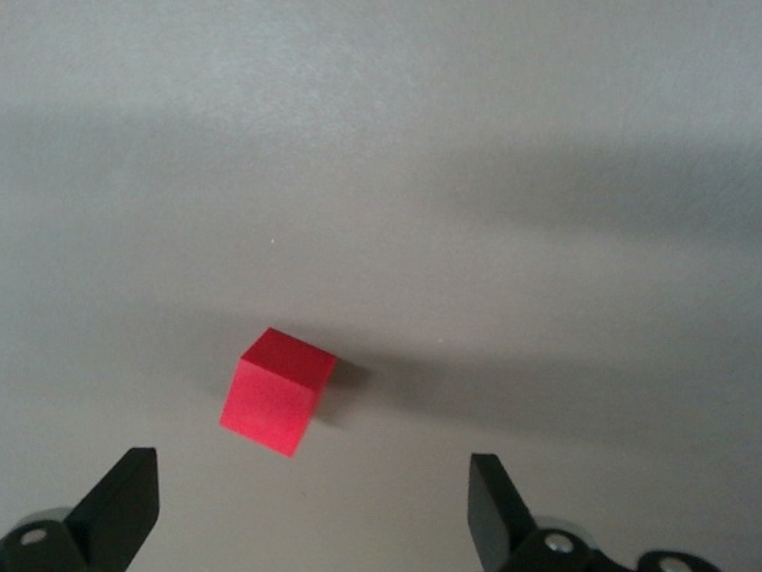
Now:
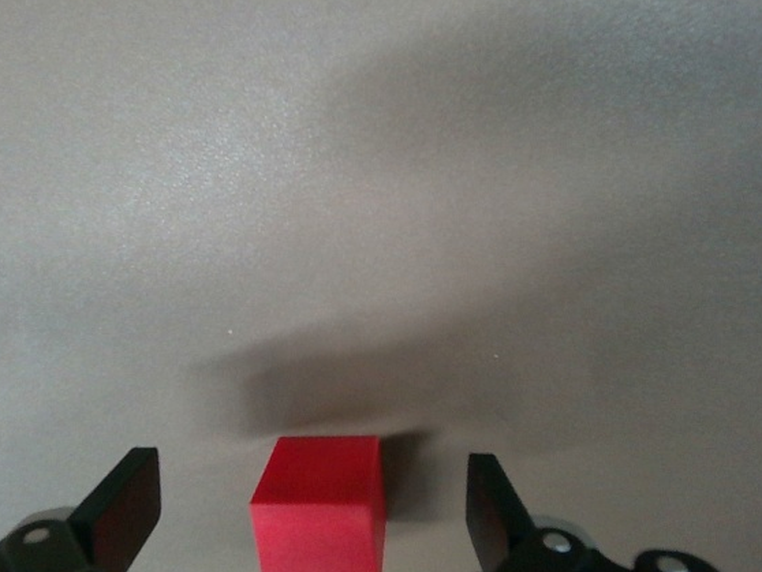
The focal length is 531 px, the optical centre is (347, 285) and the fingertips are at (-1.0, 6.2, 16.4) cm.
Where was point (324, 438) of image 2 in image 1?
[300, 342]
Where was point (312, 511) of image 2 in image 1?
[276, 380]
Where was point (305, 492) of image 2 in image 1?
[276, 368]
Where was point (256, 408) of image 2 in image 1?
[262, 300]
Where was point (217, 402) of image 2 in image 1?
[238, 283]
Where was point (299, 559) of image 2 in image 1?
[254, 407]
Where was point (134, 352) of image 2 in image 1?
[198, 223]
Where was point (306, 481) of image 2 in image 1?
[279, 360]
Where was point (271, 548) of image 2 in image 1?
[239, 391]
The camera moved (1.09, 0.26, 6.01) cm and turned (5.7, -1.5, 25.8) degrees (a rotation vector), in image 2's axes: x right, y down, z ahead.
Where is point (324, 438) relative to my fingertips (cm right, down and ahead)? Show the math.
In image 1: (300, 342)
Lens distortion: small
With the camera's turn undone = (300, 342) rotated by (-5.7, 1.5, -25.8) degrees = (355, 406)
Disparity in y = 406 - 438 = -32 px
Pixels from centre = 406 - 285 = 121 px
Depth = (focal length * move down - pixels from centre * move ahead) / disparity = (531 * 0.26 - 121 * 6.01) / (-32) = (138.06 - 727.21) / (-32) = -589.15 / (-32) = 18.4 cm
Right of the camera = (x - centre x) * depth / focal length = (324 - 347) * 18.4 / 531 = -0.8 cm
Down from the camera = (y - centre y) * depth / focal length = (438 - 285) * 18.4 / 531 = 5.3 cm
From the fingertips = (right, down, depth) - fingertips = (-0.8, 5.3, 18.4) - (-1.0, 6.2, 16.4) = (0.2, -0.9, 2.0) cm
Between the fingers? no
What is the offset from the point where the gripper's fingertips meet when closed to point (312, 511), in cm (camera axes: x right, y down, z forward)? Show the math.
In image 1: (276, 380)
Lens distortion: small
With the camera's turn undone = (276, 380) rotated by (-5.7, 1.5, -25.8) degrees = (349, 453)
Disparity in y = 453 - 511 = -58 px
Pixels from centre = 453 - 285 = 168 px
Depth = (focal length * move down - pixels from centre * move ahead) / disparity = (531 * 0.26 - 168 * 6.01) / (-58) = (138.06 - 1009.68) / (-58) = -871.62 / (-58) = 15.0 cm
Right of the camera = (x - centre x) * depth / focal length = (312 - 347) * 15.0 / 531 = -1.0 cm
Down from the camera = (y - centre y) * depth / focal length = (511 - 285) * 15.0 / 531 = 6.4 cm
From the fingertips = (right, down, depth) - fingertips = (-1.0, 6.4, 15.0) - (-1.0, 6.2, 16.4) = (0.0, 0.2, -1.4) cm
Between the fingers? yes
